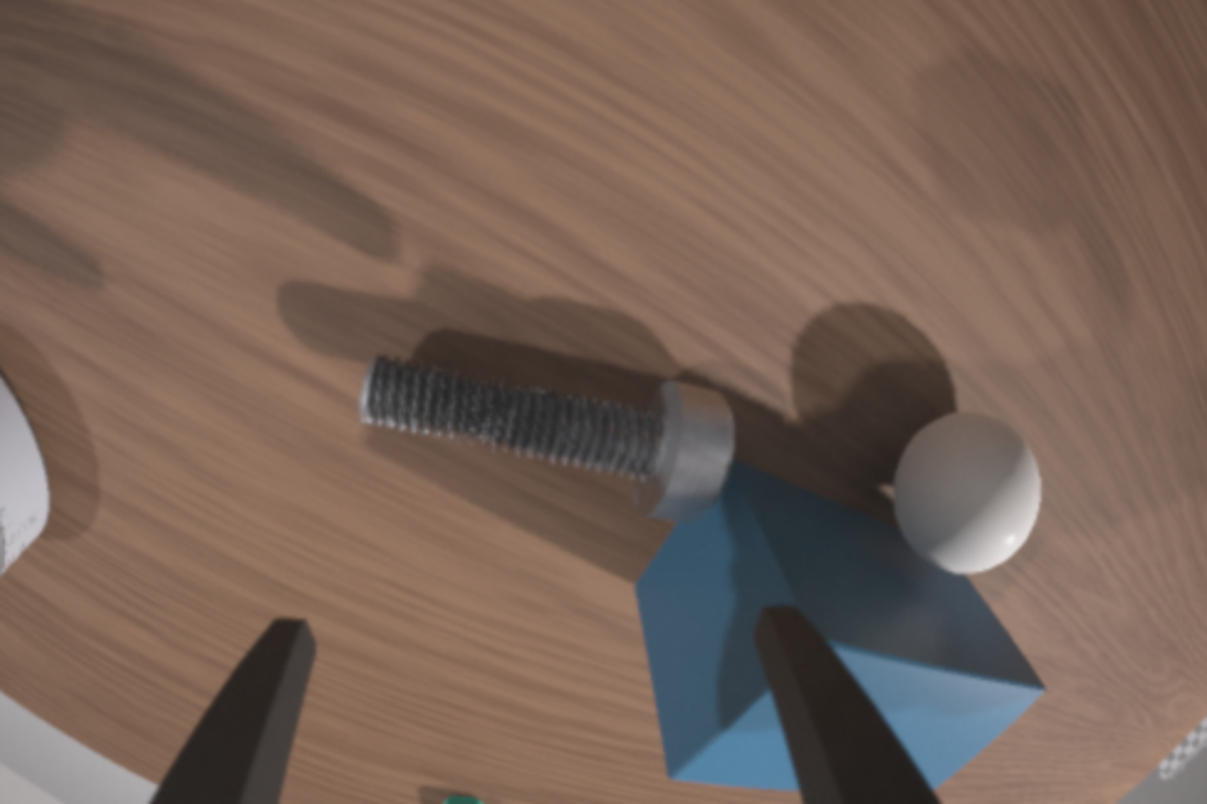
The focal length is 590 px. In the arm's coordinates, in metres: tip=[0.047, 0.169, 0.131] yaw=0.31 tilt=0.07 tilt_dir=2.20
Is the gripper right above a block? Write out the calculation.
Block: pixel (852, 599)
Spot straight below the gripper: (535, 440)
Offset right in the image: about 0.065 m
Offset up in the image: about -0.013 m
Image right, in the arm's axes = (cos(yaw), sin(yaw)) = (cos(0.31), sin(0.31)) = (0.952, 0.305)
Image up, in the arm's axes = (-sin(yaw), cos(yaw)) = (-0.305, 0.952)
Move = offset right * image right + offset up * image up = 0.065 * (0.952, 0.305) + (-0.013) * (-0.305, 0.952) = (0.066, 0.007) m
New position = tip + move = (0.047, 0.169) + (0.066, 0.007) = (0.113, 0.176) m
Length of the move = sqrt(0.066^2 + 0.007^2) = 0.066 m
Lined up (within 0.02 m)? 0.066 >= 0.02, so no
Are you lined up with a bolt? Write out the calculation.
Bolt: pixel (570, 429)
Spot straight below the gripper: (535, 440)
Offset right in the image: about 0.006 m
Offset up in the image: about 0.014 m
Image right, in the arm's axes = (cos(yaw), sin(yaw)) = (cos(0.31), sin(0.31)) = (0.952, 0.305)
Image up, in the arm's axes = (-sin(yaw), cos(yaw)) = (-0.305, 0.952)
Move = offset right * image right + offset up * image up = 0.006 * (0.952, 0.305) + 0.014 * (-0.305, 0.952) = (0.001, 0.015) m
New position = tip + move = (0.047, 0.169) + (0.001, 0.015) = (0.048, 0.184) m
Length of the move = sqrt(0.001^2 + 0.015^2) = 0.015 m
Lined up (within 0.02 m)? 0.015 < 0.02, so yes
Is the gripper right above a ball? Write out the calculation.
Ball: pixel (965, 493)
Spot straight below the gripper: (535, 440)
Offset right in the image: about 0.100 m
Offset up in the image: about 0.001 m
Image right, in the arm's axes = (cos(yaw), sin(yaw)) = (cos(0.31), sin(0.31)) = (0.952, 0.305)
Image up, in the arm's axes = (-sin(yaw), cos(yaw)) = (-0.305, 0.952)
Move = offset right * image right + offset up * image up = 0.100 * (0.952, 0.305) + 0.001 * (-0.305, 0.952) = (0.095, 0.031) m
New position = tip + move = (0.047, 0.169) + (0.095, 0.031) = (0.142, 0.200) m
Length of the move = sqrt(0.095^2 + 0.031^2) = 0.100 m
Lined up (within 0.02 m)? 0.100 >= 0.02, so no
